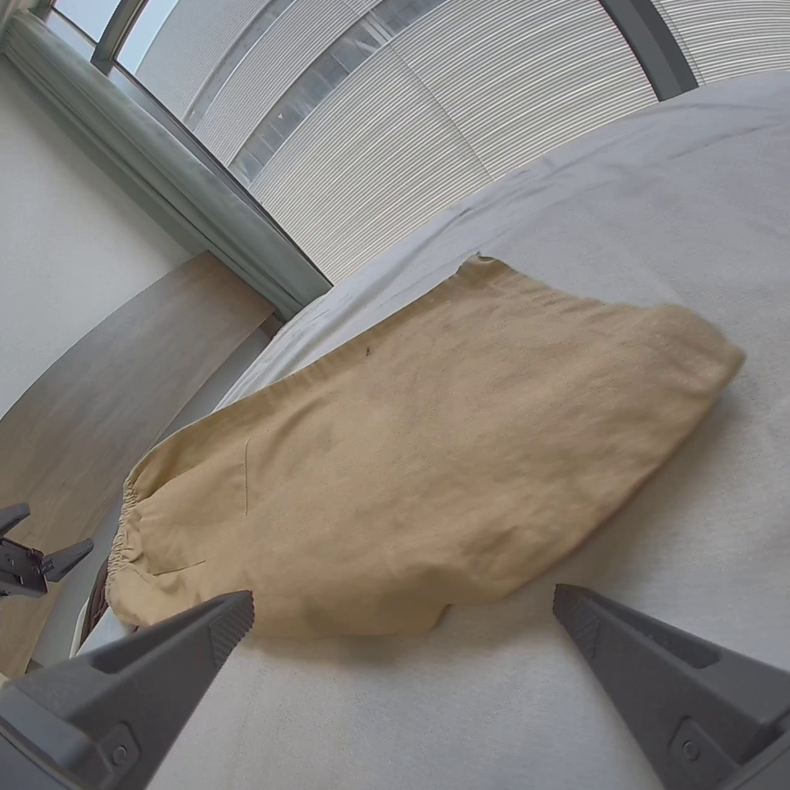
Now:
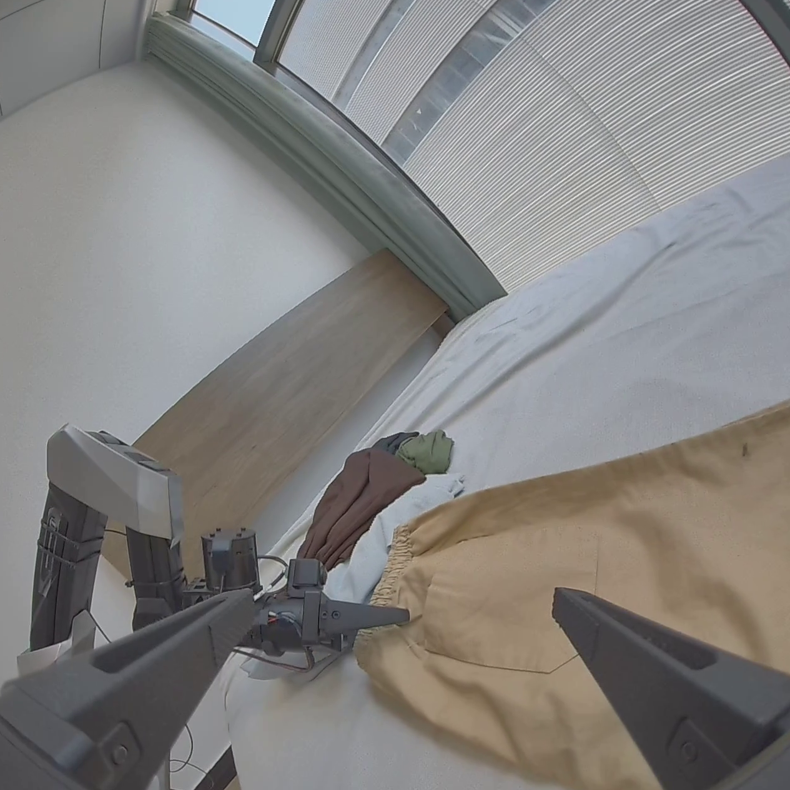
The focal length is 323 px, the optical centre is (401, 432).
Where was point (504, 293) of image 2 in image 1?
[330, 288]
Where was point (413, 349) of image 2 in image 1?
[235, 355]
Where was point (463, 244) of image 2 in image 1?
[285, 241]
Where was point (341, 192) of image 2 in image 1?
[160, 193]
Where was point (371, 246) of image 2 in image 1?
[191, 249]
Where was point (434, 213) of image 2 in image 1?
[255, 211]
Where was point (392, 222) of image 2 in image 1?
[211, 222]
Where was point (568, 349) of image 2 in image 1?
[345, 329]
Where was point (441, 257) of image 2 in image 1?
[262, 256]
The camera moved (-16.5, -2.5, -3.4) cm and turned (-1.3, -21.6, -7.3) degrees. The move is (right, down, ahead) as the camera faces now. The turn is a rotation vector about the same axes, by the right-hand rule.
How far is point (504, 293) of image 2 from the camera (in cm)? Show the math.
Same point in image 1: (330, 288)
Lens distortion: too large to triangulate
Depth ≈ 121.8 cm
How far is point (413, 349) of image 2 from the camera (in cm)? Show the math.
Same point in image 1: (235, 355)
Lens distortion: too large to triangulate
Depth ≈ 129.4 cm
